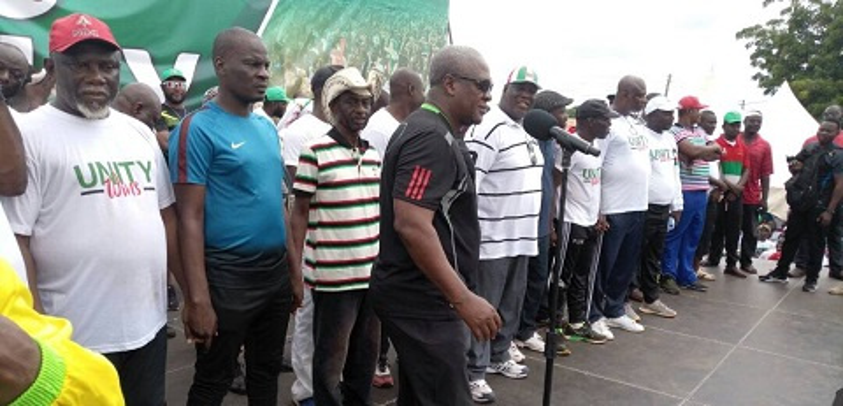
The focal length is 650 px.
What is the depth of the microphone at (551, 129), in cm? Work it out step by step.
Opposite edges: (524, 117), (600, 152)
True span parallel to the image plane ≈ 40.2 cm
Apparent span = √((600 - 524)² + (152 - 117)²) = 84 px
Depth = focal length · true span / apparent span = 650 · 40.2 / 84 = 311.1 cm
